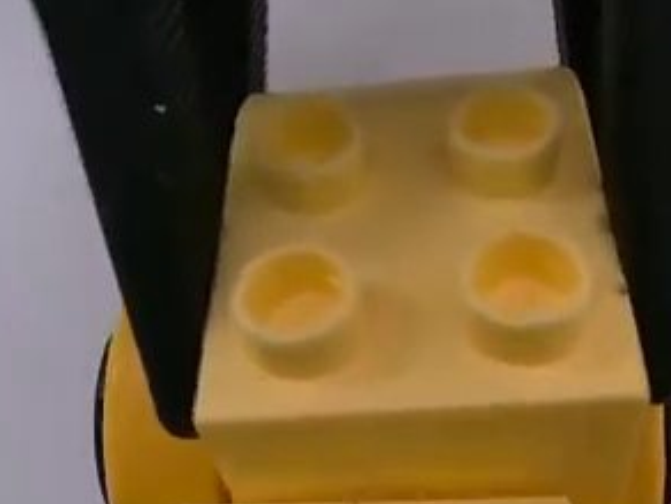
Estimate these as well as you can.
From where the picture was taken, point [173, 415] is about 7 cm away.
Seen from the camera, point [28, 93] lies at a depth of 18 cm.
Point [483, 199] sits 7 cm from the camera.
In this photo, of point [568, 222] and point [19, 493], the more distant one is point [19, 493].
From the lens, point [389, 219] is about 7 cm away.
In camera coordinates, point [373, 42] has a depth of 18 cm.
